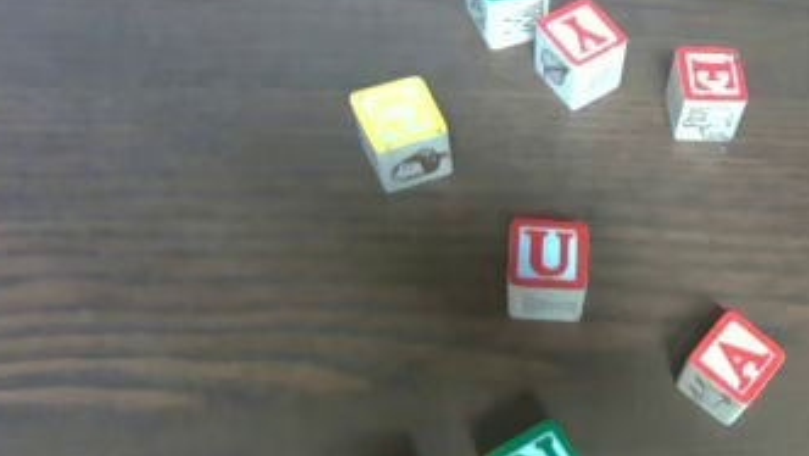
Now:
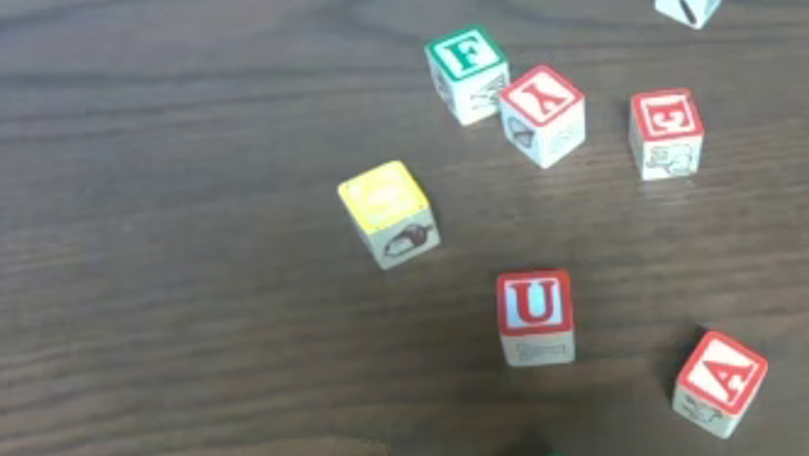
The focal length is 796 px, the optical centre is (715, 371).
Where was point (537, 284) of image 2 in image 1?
[554, 234]
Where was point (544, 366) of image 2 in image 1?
[548, 322]
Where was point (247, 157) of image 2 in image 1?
[251, 46]
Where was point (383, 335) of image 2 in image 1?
[379, 263]
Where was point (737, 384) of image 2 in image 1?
[750, 371]
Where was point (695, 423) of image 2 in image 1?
[699, 405]
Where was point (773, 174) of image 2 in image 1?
out of view
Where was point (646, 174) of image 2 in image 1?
[680, 133]
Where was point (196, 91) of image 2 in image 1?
out of view
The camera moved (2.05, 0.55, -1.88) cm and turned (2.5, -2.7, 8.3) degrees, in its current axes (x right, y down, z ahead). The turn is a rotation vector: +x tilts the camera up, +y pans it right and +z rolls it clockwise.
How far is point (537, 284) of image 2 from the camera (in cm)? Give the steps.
In image 1: (554, 234)
Lens distortion: small
Corrected for the turn = (554, 234) rotated by (-2.5, 2.7, -8.3) degrees = (578, 292)
Parallax in x = 578 - 537 = 41 px
Pixels from centre = 578 - 715 = -137 px
Depth = (focal length · move right - pixels from centre · move ahead) / parallax = (796 · 2.05 - (-137) · (-1.88)) / 41 = (1631.8 - 257.56) / 41 = 1374.24 / 41 = 33.5 cm
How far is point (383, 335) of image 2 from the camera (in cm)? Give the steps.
In image 1: (379, 263)
Lens distortion: small
Corrected for the turn = (379, 263) rotated by (-2.5, 2.7, -8.3) degrees = (414, 346)
Parallax in x = 414 - 383 = 31 px
Pixels from centre = 414 - 715 = -301 px
Depth = (focal length · move right - pixels from centre · move ahead) / parallax = (796 · 2.05 - (-301) · (-1.88)) / 31 = (1631.8 - 565.88) / 31 = 1065.92 / 31 = 34.4 cm
